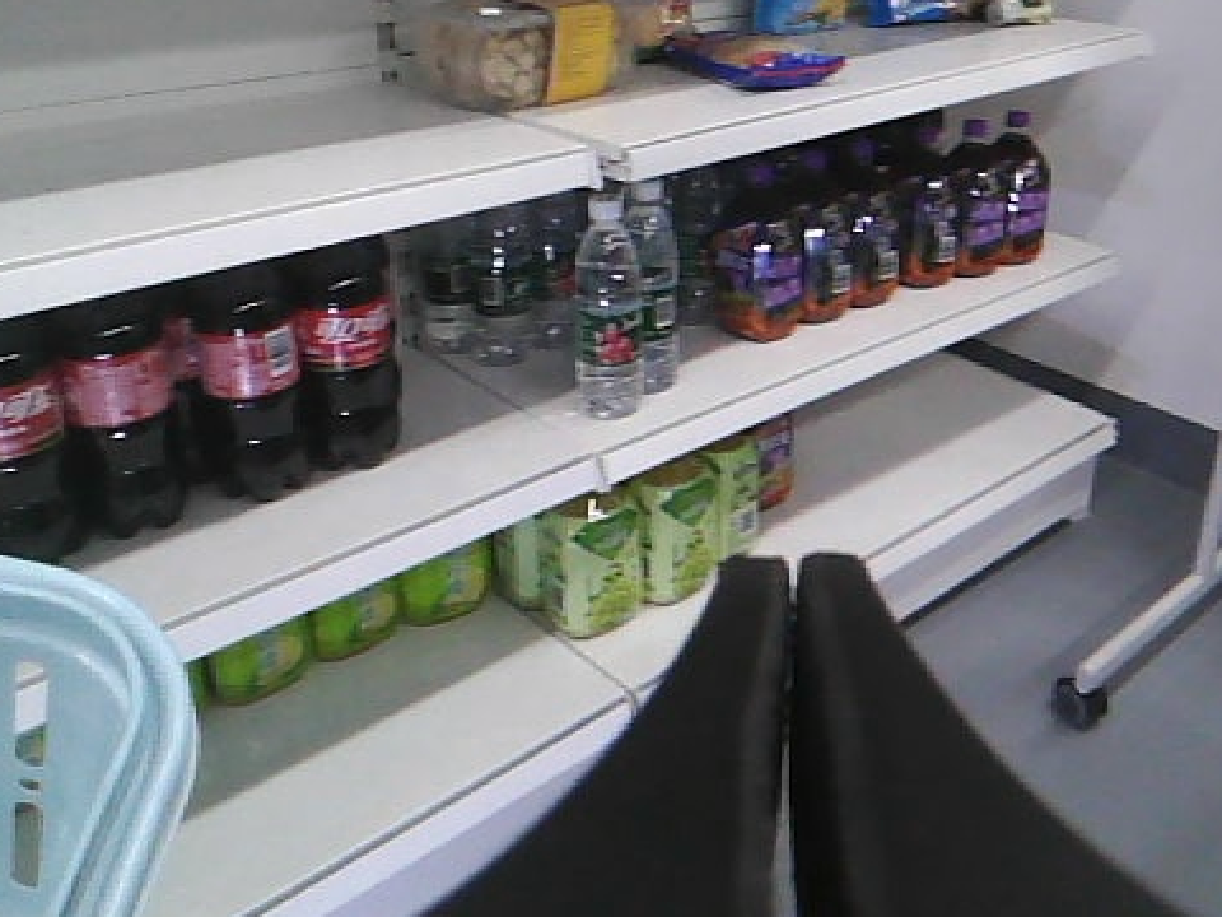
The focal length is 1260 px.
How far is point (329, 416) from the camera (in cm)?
110.2
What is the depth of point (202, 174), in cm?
96.1
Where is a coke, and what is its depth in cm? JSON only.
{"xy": [342, 294], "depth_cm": 106.9}
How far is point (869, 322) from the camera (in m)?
1.483
